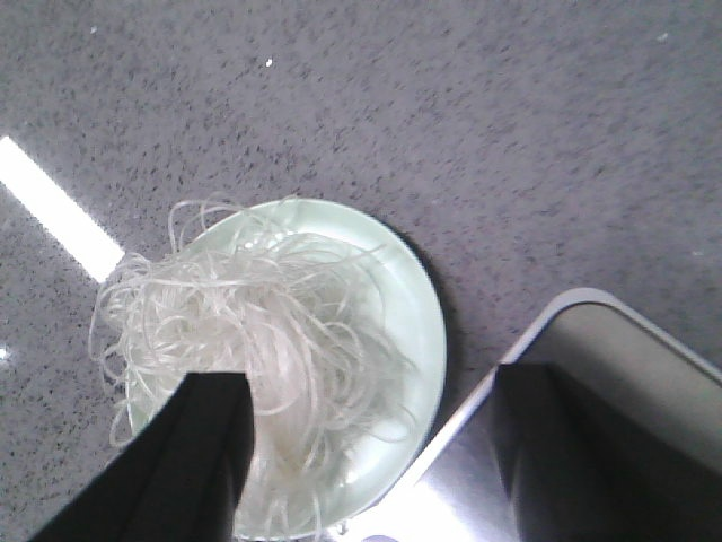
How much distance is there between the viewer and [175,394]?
0.10m

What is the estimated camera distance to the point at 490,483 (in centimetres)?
24.9

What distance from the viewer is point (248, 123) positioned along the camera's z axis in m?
0.38

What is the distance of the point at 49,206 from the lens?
1.316ft

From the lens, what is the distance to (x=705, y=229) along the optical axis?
0.29 metres

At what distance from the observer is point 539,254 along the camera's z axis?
309 millimetres

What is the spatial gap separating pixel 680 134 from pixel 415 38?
17.2 cm

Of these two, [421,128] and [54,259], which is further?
[54,259]

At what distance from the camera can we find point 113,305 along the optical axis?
0.34 meters

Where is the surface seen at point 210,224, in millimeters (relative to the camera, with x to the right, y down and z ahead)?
(-97, -22, 366)

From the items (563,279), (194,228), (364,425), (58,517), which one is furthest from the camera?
(194,228)

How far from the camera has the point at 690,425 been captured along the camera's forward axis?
0.779 feet

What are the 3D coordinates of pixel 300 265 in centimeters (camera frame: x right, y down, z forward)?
(-3.1, 0.4, 29.9)

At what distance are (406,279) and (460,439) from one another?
90 mm

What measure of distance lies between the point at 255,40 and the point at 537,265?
255 mm

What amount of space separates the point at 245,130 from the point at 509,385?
1.044 feet

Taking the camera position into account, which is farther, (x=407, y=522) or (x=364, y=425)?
(x=364, y=425)

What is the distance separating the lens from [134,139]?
1.319 feet

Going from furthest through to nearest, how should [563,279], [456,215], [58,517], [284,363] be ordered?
[456,215], [563,279], [284,363], [58,517]

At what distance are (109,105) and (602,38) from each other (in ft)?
1.12

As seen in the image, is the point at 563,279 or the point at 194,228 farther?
the point at 194,228

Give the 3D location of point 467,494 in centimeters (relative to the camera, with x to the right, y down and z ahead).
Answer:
(4.9, 10.6, 25.0)

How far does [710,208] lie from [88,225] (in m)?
0.39
